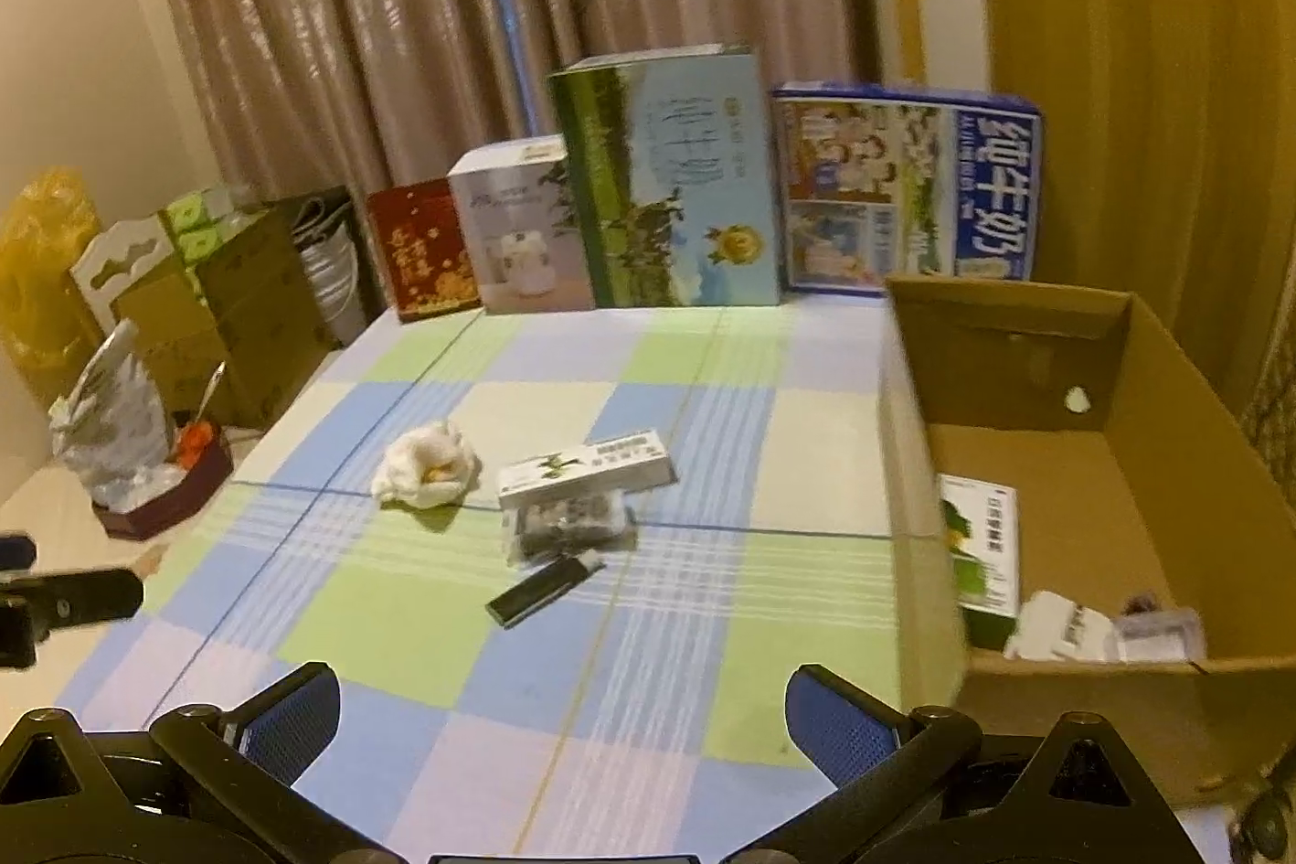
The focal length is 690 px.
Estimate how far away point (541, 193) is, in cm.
66.2
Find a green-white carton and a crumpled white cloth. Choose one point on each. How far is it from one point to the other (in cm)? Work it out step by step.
Green-white carton: pixel (982, 560), depth: about 34.8 cm
Crumpled white cloth: pixel (426, 465), depth: about 52.2 cm
Offset in the image plane: about 35.5 cm
Depth offset = 52.2 - 34.8 = 17.4 cm
Total distance = sqrt(offset in the image plane^2 + depth offset^2) = sqrt(35.5^2 + 17.4^2) = 39.5 cm
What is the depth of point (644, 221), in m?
0.655
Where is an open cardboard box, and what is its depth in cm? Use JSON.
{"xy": [1151, 514], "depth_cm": 35.5}
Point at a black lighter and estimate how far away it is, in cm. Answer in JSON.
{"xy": [545, 592], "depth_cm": 44.2}
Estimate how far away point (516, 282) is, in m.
0.744
